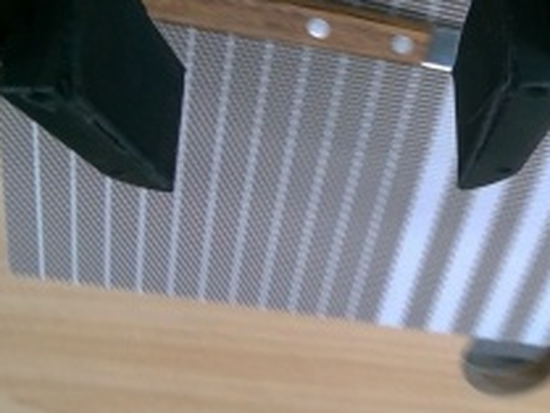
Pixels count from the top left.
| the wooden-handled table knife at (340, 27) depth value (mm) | 182 |
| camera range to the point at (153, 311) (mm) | 257 |
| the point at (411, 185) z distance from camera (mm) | 215 |
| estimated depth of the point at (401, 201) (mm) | 219 |
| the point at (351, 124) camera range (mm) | 205 |
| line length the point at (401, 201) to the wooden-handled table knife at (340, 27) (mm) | 72 |
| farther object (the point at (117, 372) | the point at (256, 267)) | point at (117, 372) |
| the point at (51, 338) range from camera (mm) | 269 |
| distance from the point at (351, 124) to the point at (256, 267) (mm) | 74 |
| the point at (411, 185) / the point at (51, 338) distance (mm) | 171 |
